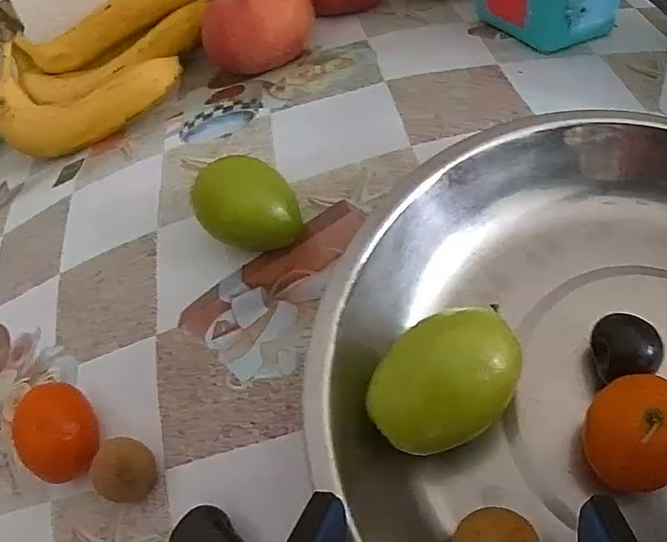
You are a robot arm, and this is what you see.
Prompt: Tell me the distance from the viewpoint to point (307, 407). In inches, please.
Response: about 5.9 inches

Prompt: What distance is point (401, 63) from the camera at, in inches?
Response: about 11.7 inches

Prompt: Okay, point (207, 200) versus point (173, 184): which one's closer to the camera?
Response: point (207, 200)

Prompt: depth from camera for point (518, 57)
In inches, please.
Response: about 11.1 inches

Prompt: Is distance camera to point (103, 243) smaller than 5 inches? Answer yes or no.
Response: no

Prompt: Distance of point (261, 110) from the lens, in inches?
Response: about 11.7 inches

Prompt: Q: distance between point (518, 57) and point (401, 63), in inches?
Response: about 2.8 inches

